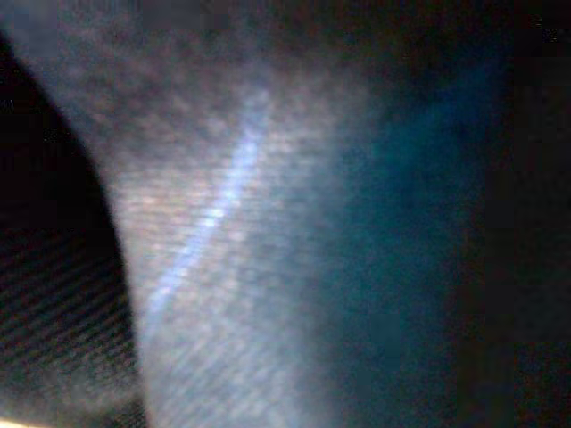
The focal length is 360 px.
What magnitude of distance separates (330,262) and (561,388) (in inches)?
1.63

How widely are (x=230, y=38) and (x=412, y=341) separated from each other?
0.205 feet

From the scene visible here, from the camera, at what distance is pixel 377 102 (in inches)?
2.07

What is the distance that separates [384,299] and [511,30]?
42 millimetres

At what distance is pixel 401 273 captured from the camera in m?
0.054

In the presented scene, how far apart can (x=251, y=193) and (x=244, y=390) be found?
3.1 cm

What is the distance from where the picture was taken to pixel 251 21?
49 millimetres

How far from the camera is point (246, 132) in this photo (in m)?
0.056

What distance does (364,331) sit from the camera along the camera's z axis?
55 mm

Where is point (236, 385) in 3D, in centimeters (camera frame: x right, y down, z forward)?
(-0.8, 2.8, 5.6)

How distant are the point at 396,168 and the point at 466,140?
11mm

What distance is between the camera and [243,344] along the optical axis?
55mm

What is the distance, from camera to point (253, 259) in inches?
2.17

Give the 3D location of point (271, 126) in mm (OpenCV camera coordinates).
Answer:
(-2, -13, 55)

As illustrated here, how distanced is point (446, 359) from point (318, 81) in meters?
0.046

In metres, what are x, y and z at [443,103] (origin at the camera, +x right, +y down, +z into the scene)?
(0.023, -0.015, 0.052)

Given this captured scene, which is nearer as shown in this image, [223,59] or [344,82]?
[344,82]

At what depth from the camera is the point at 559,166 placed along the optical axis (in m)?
0.050

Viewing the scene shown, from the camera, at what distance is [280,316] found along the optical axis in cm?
5.4
